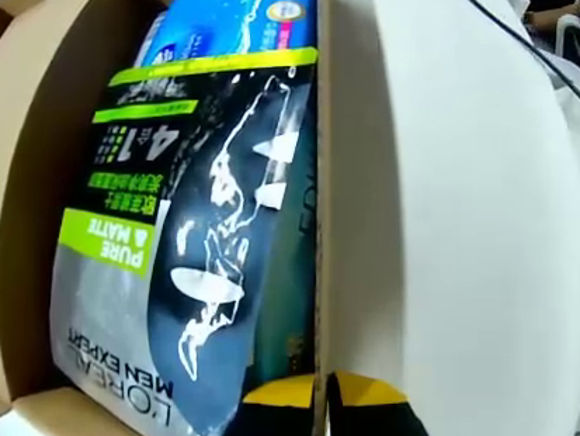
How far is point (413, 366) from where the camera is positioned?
13.0cm

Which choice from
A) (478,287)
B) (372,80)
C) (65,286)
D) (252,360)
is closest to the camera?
(252,360)

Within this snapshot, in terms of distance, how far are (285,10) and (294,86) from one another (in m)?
0.056

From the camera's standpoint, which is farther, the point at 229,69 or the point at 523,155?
the point at 523,155

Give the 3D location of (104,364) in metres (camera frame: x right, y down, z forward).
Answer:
(-0.077, 0.056, 0.092)

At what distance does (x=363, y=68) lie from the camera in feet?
0.561

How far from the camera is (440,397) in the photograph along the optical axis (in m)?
0.123

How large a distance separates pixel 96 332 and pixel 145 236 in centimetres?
4.7

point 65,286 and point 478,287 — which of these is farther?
point 478,287

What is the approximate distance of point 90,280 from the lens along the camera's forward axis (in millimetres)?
102

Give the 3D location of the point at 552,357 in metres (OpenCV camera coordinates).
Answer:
(0.157, 0.080, 0.111)

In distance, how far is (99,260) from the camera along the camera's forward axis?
0.103 meters

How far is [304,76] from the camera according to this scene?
0.338 ft

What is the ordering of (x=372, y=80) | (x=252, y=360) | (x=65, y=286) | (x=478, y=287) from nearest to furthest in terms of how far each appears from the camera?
(x=252, y=360) → (x=65, y=286) → (x=478, y=287) → (x=372, y=80)

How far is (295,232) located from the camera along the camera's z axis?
96mm

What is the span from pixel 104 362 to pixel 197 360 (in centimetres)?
4.7

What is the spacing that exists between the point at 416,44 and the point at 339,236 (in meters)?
0.147

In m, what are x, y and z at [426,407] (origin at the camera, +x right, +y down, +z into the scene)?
(0.072, 0.100, 0.123)

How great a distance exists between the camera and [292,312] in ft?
0.317

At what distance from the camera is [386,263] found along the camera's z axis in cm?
14.4

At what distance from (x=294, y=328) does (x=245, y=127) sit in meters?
0.073

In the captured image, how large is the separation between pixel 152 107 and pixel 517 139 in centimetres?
20.5

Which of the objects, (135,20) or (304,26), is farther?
(135,20)
